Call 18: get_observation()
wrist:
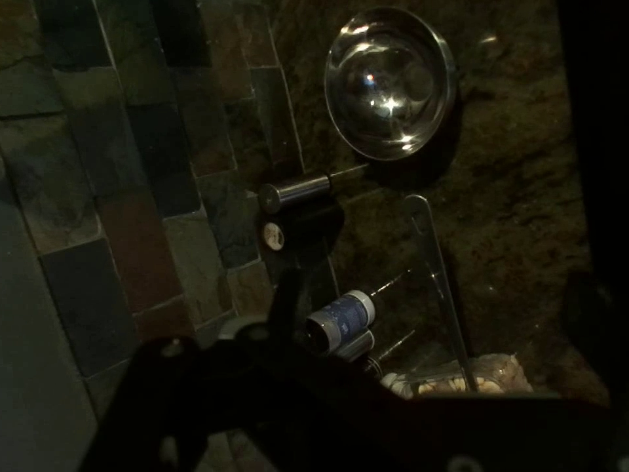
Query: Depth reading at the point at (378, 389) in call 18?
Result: 0.089 m
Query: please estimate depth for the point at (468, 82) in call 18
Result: 0.406 m
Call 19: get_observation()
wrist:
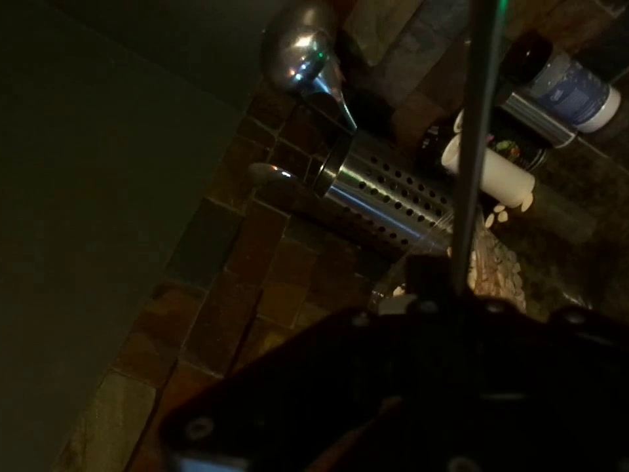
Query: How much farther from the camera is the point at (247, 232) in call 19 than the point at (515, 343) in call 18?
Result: 0.091 m
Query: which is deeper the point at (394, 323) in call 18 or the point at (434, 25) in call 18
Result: the point at (394, 323) in call 18
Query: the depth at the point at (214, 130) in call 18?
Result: 0.473 m
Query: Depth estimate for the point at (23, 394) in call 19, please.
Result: 0.389 m
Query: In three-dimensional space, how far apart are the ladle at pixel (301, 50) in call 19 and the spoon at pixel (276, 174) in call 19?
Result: 0.124 m
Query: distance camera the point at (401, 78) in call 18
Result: 0.418 m
